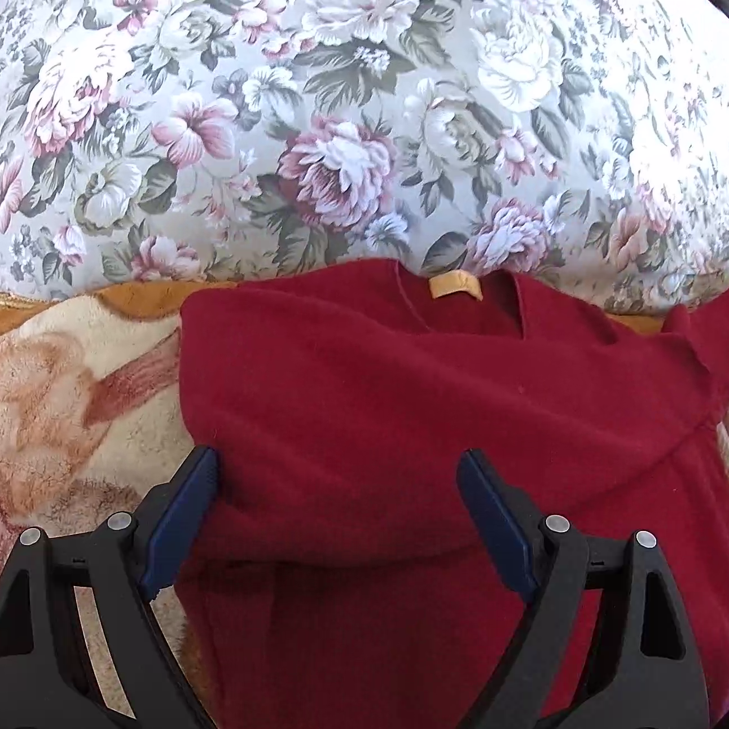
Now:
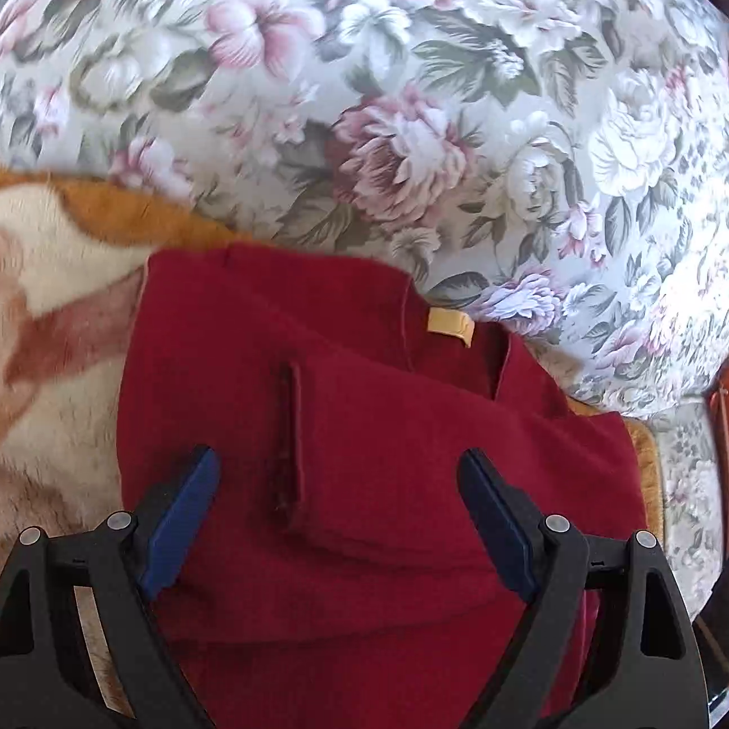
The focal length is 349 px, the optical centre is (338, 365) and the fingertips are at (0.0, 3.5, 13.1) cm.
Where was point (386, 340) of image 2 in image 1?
[398, 316]
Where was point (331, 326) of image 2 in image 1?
[340, 316]
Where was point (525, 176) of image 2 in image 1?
[441, 134]
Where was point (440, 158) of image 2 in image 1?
[366, 156]
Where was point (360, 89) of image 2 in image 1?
[282, 137]
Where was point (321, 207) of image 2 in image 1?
[300, 236]
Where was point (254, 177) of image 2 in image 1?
[240, 235]
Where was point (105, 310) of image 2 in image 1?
[156, 359]
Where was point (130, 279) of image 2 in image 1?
[171, 337]
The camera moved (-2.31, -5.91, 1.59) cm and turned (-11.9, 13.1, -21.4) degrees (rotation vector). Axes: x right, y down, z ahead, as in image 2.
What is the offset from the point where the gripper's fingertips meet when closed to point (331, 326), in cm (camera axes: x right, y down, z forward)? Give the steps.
Same point in image 1: (340, 316)
Lens distortion: small
Corrected for the turn = (340, 316) rotated by (11.9, -13.1, 21.4) degrees = (292, 227)
Disparity in y = 227 − 326 = -99 px
Pixels from centre = 227 − 365 = -138 px
Depth = (focal length × move down − pixels from centre × move ahead) / disparity = (349 × (-5.91) − (-138) × 1.59) / (-99) = (-2062.59 − (-219.42)) / (-99) = -1843.17 / (-99) = 18.6 cm
Right of the camera = (x − centre x) × depth / focal length = (331 − 338) × 18.6 / 349 = -0.4 cm
Down from the camera = (y − centre y) × depth / focal length = (326 − 365) × 18.6 / 349 = -2.1 cm
From the fingertips = (right, down, depth) − fingertips = (-0.4, -2.1, 18.6) − (0.0, 3.5, 13.1) = (-0.4, -5.6, 5.5) cm
Would closing now pinch that exact spot? no
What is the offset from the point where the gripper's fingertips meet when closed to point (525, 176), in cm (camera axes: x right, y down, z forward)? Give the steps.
Same point in image 1: (441, 134)
Lens distortion: significant, but it mostly cancels in the depth
Corrected for the turn = (441, 134) rotated by (11.9, -13.1, 21.4) degrees = (466, 84)
Disparity in y = 84 − 176 = -92 px
Pixels from centre = 84 − 365 = -281 px
Depth = (focal length × move down − pixels from centre × move ahead) / disparity = (349 × (-5.91) − (-281) × 1.59) / (-92) = (-2062.59 − (-446.79)) / (-92) = -1615.8 / (-92) = 17.6 cm
Right of the camera ≈ 12.0 cm
Down from the camera ≈ -12.2 cm
From the fingertips = (right, down, depth) − fingertips = (12.0, -12.2, 17.6) − (0.0, 3.5, 13.1) = (12.0, -15.7, 4.5) cm
Would closing now pinch that exact spot? no
